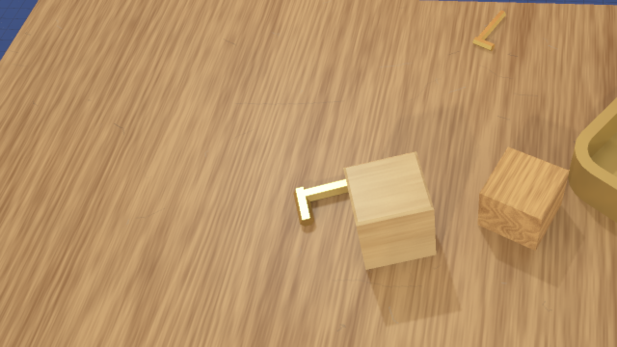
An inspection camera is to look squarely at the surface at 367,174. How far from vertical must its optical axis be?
0 deg.
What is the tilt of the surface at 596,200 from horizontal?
90 deg.
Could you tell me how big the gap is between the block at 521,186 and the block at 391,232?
2.8 centimetres.
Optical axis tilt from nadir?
36 deg.
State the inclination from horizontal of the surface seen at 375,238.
90 deg.
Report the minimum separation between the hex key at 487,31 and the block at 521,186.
10.7 centimetres.
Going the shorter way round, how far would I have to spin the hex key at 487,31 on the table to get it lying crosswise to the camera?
50 deg.
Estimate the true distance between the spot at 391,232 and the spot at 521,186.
7.5 centimetres.
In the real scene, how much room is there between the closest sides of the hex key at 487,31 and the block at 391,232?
13.0 centimetres.
